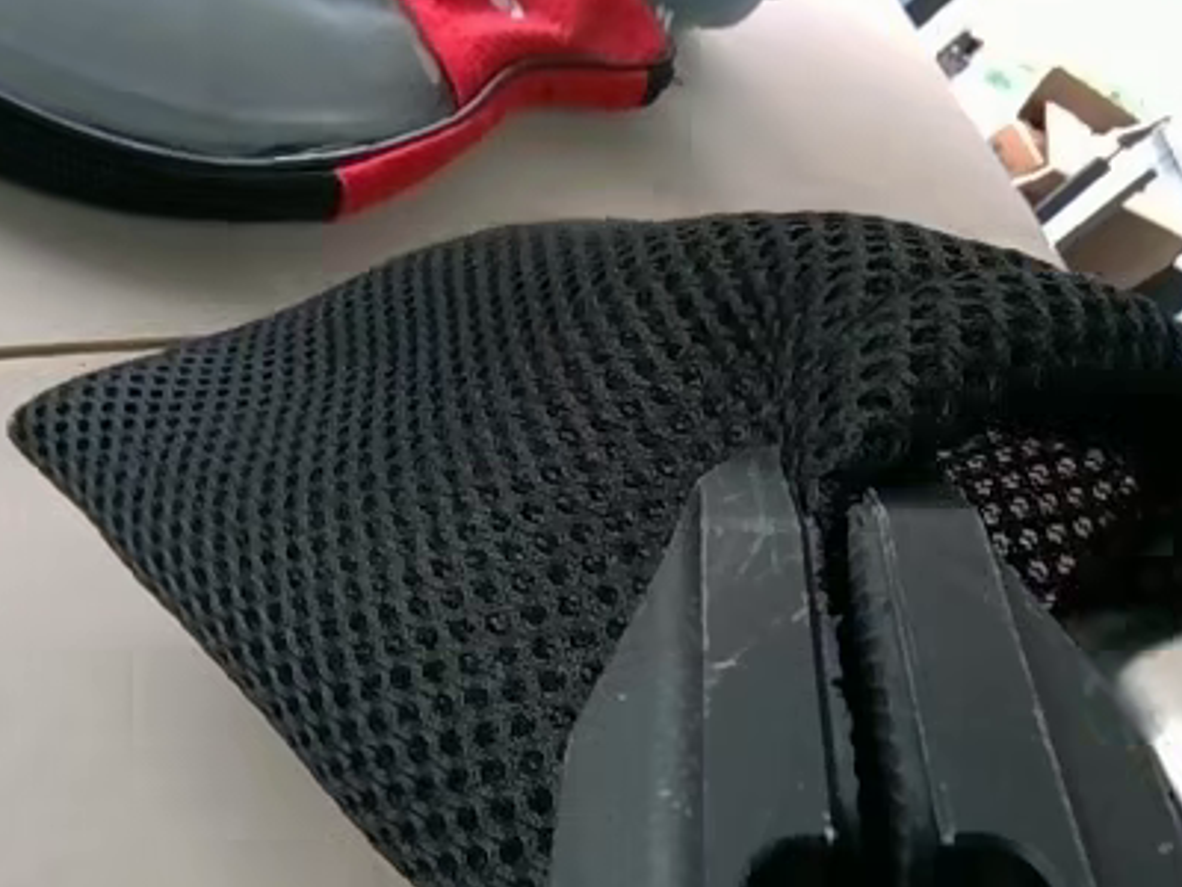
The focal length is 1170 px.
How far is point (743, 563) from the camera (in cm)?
7.5
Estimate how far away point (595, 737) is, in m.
0.07
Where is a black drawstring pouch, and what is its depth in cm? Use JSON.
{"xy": [494, 530], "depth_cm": 12.3}
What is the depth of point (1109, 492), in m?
0.12
